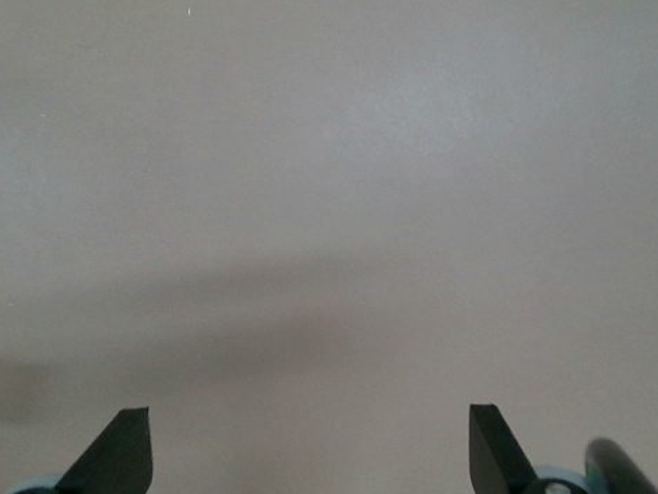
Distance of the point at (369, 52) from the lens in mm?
587 millimetres.

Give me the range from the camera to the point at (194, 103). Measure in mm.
603 millimetres.

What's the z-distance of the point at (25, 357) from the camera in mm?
654 millimetres.

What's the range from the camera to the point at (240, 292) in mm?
633 millimetres.

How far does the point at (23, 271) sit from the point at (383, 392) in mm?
444 millimetres.

